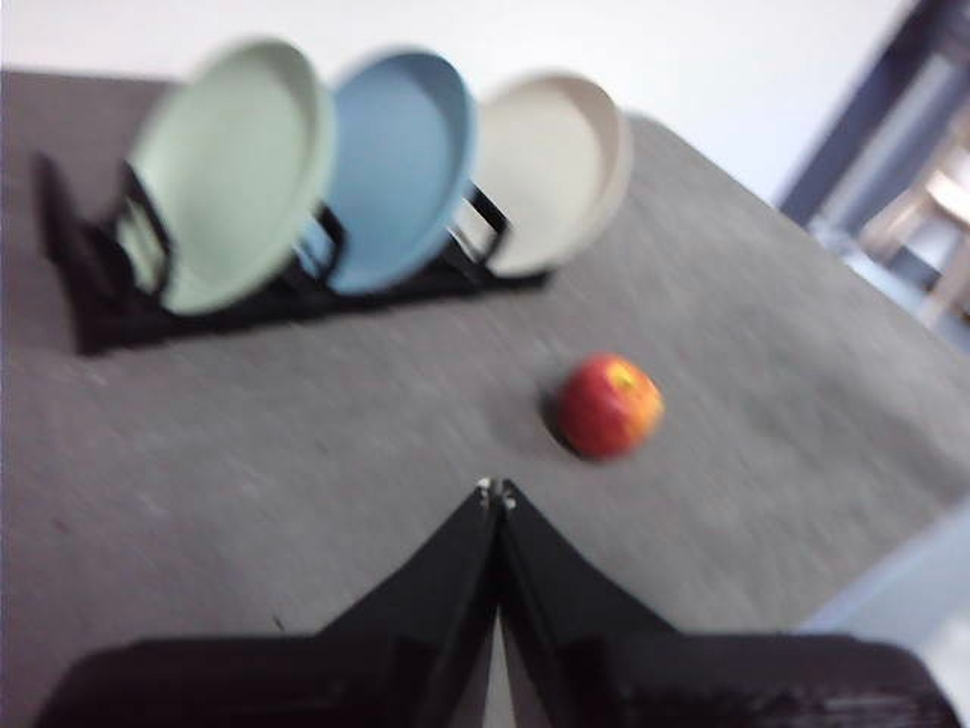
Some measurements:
The true width of the apple at <611, 405> is 75 mm.
Going straight from the blue plate at <405, 106> to the apple at <611, 405> covers 281 mm.
